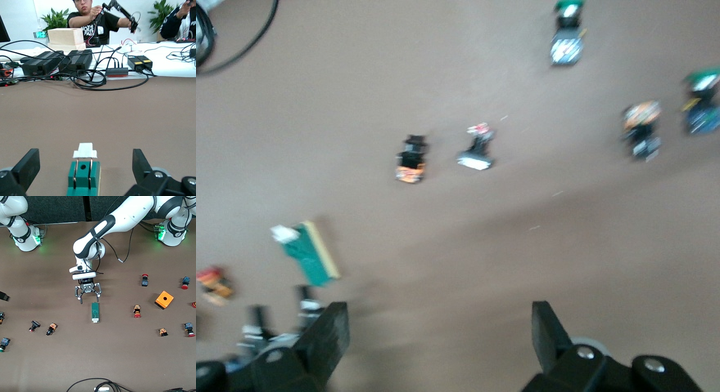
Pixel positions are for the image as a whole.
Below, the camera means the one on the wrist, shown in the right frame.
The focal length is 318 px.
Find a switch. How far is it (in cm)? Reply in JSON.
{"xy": [311, 251], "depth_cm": 57.8}
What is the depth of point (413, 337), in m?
0.615
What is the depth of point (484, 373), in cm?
60.4
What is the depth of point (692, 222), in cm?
47.1
